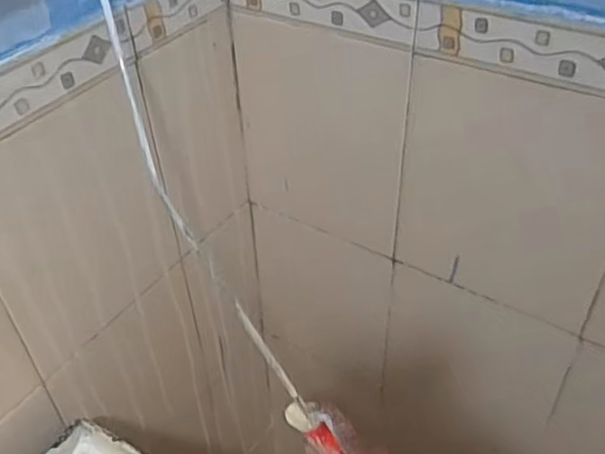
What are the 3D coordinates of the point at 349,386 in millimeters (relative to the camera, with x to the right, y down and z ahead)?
(66, 229, 919)

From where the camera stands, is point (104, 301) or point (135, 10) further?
point (104, 301)

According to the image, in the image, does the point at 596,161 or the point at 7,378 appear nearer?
the point at 596,161

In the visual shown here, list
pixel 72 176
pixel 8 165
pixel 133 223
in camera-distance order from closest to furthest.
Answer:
pixel 8 165, pixel 72 176, pixel 133 223

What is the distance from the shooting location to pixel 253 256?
2.779 ft

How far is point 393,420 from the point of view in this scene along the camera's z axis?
89.4 cm

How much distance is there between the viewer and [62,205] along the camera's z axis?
53.8 cm

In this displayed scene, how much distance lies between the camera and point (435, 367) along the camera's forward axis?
2.630ft

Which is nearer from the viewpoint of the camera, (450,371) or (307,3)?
(307,3)

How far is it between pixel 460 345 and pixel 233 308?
29.1 centimetres

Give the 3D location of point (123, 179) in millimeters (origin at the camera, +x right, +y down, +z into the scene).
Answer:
(-167, -44, 582)

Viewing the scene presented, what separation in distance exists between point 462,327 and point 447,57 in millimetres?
319

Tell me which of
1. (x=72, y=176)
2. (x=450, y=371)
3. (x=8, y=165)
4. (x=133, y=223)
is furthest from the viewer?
(x=450, y=371)

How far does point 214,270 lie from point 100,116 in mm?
293

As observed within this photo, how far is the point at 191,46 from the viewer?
24.12 inches

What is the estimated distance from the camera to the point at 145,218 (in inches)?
24.91

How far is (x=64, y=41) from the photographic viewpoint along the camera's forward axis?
490 mm

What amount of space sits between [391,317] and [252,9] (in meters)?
0.39

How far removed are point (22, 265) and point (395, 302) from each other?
1.380 feet

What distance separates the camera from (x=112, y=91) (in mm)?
533

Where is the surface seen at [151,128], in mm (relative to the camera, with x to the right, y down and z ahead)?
(-146, -95, 603)

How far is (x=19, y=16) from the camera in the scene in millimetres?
458

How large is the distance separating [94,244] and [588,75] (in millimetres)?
439
